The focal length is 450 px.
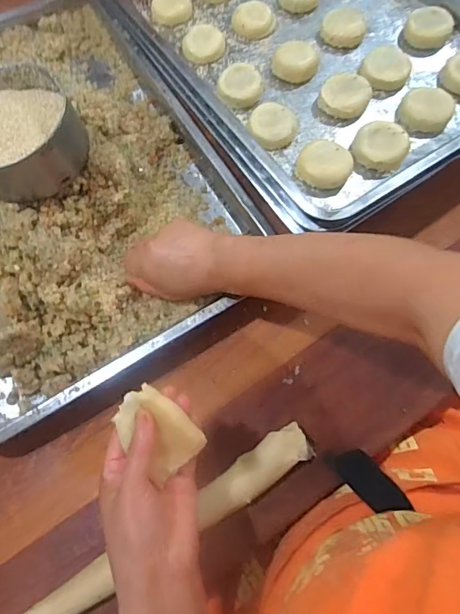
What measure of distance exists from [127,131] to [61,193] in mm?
128

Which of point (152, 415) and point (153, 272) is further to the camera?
point (153, 272)

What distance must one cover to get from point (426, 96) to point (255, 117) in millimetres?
217

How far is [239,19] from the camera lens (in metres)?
0.578

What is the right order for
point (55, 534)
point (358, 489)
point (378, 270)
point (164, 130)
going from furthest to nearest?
point (164, 130) → point (55, 534) → point (358, 489) → point (378, 270)

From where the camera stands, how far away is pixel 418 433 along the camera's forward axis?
1.711 feet

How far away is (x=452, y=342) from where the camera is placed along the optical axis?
0.294 m

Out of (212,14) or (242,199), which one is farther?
(212,14)

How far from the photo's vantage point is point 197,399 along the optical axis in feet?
1.676

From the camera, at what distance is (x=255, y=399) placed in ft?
1.687

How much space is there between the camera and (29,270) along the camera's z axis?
0.486 m

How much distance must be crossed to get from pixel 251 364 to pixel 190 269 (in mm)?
129

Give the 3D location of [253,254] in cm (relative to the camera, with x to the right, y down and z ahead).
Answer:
(2.1, -5.6, 43.8)

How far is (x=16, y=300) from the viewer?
48.2 cm

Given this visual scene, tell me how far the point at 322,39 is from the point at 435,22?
15.2cm

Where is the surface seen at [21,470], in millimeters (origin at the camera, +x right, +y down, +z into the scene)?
(-222, 164, 501)

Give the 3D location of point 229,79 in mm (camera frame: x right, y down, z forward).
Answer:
(-1, -301, 544)

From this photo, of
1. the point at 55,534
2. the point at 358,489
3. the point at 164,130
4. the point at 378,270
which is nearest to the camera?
the point at 378,270

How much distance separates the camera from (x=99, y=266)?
20.24 inches

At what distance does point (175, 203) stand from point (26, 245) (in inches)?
7.67

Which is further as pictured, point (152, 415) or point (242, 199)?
point (242, 199)

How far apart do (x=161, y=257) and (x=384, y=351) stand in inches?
10.07

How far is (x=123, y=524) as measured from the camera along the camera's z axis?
35.3 cm
